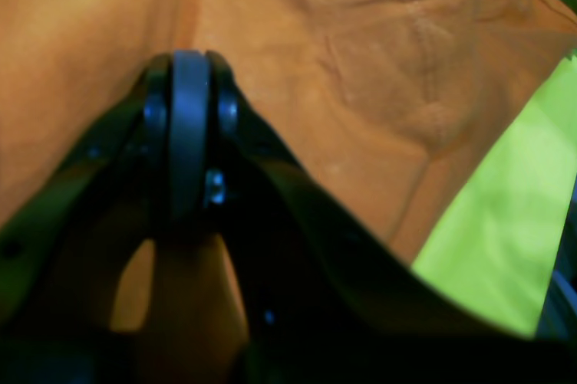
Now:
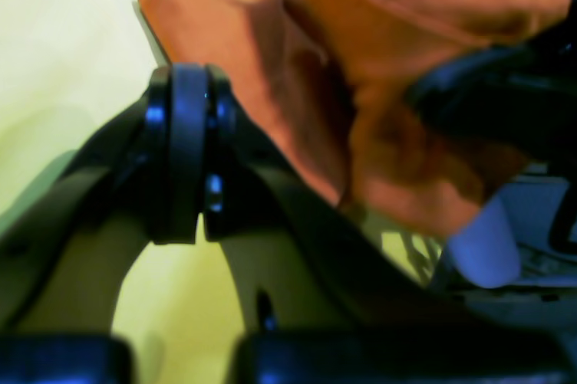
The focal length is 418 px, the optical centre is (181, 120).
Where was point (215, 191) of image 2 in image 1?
on the gripper
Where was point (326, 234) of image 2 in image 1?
on the gripper
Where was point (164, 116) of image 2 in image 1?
on the gripper
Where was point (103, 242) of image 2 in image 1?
on the gripper
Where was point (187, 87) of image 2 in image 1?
on the gripper
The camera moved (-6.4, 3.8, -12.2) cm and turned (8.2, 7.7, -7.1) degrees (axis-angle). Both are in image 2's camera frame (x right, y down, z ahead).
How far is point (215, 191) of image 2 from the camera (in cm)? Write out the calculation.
In image 1: it moves with the camera, so can't triangulate
Depth ≈ 9.8 cm
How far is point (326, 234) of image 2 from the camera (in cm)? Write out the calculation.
In image 1: it moves with the camera, so can't triangulate
Depth ≈ 6.5 cm
